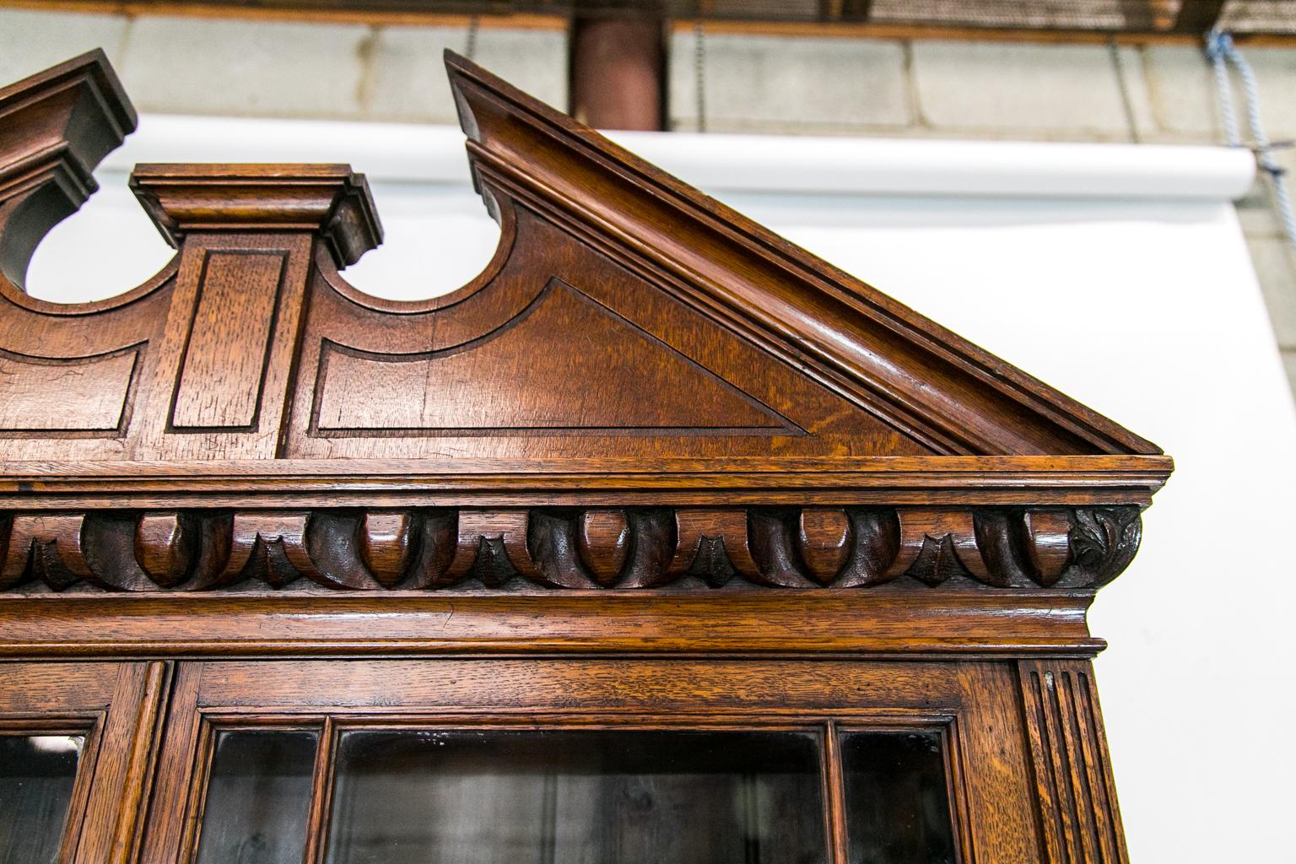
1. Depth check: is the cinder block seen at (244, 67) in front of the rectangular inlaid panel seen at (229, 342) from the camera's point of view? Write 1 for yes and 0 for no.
0
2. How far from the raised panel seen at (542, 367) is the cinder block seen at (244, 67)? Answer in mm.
Roughly 1259 millimetres.
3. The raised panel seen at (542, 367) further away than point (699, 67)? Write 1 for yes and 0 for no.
0
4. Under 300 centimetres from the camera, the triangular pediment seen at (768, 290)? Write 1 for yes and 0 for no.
1
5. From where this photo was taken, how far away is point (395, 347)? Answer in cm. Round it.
Roughly 125 centimetres from the viewpoint.
